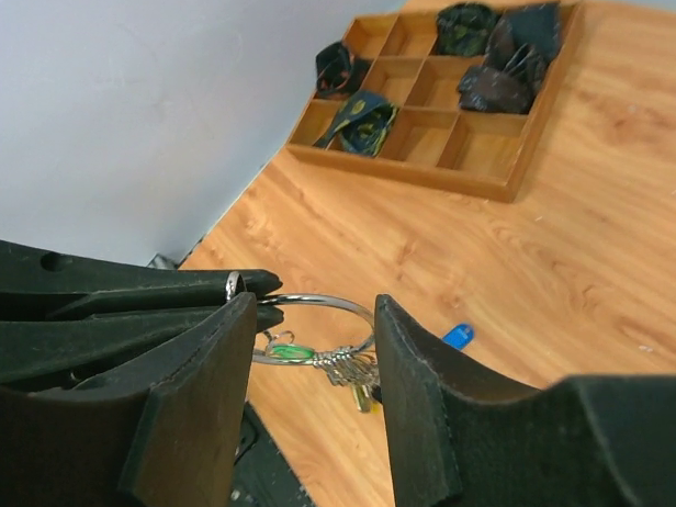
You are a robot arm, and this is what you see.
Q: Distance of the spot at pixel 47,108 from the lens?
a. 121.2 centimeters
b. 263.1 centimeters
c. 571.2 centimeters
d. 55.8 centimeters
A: d
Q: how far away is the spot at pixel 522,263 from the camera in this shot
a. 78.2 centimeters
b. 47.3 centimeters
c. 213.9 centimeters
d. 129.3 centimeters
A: b
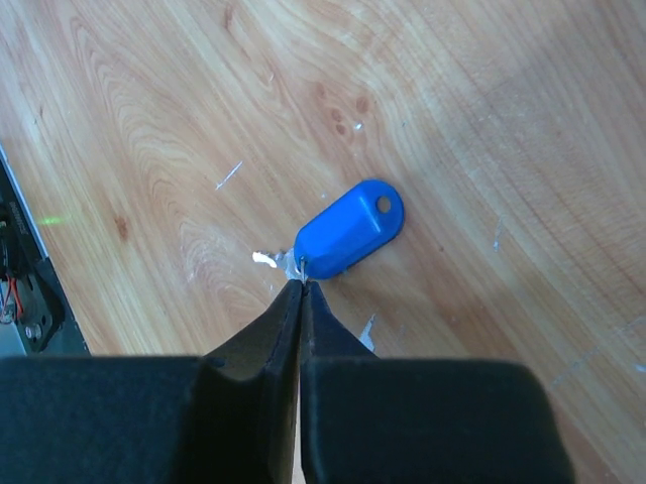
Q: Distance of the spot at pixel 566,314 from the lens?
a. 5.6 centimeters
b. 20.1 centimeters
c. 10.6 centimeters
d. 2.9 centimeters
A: c
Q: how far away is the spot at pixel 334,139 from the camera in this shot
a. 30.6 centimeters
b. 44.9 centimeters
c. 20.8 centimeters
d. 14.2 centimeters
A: d
